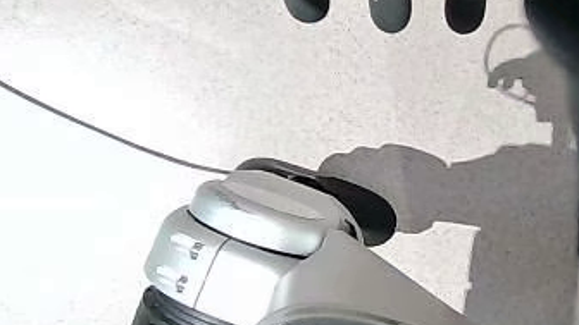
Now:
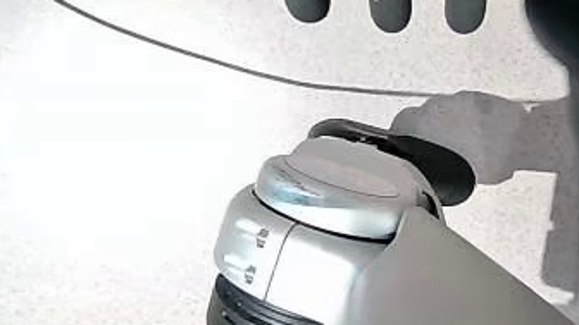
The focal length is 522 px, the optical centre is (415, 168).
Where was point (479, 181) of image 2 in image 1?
[400, 224]
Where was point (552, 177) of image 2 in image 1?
[471, 229]
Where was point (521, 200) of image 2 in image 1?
[440, 243]
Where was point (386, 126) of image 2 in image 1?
[314, 168]
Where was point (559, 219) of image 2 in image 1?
[477, 263]
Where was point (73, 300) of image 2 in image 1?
out of view
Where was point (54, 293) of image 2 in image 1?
out of view
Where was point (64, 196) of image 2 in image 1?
out of view
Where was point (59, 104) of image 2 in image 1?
out of view
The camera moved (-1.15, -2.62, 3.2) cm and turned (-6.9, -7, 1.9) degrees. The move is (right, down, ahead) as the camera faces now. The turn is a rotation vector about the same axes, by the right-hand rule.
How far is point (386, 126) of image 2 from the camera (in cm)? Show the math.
In image 1: (314, 168)
Lens distortion: small
With the camera's turn undone = (314, 168) rotated by (6.9, 7, -1.9) degrees = (378, 108)
Parallax in y = 108 - 126 = -18 px
Pixels from centre = 108 - 168 = -60 px
Depth = (focal length * move down - pixels from centre * move ahead) / parallax = (522 * (-2.62) - (-60) * 3.2) / (-18) = (-1367.64 - (-192)) / (-18) = -1175.64 / (-18) = 65.3 cm
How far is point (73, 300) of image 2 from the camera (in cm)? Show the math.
In image 1: out of view, so can't triangulate
Depth by eye ≈ 61.9 cm
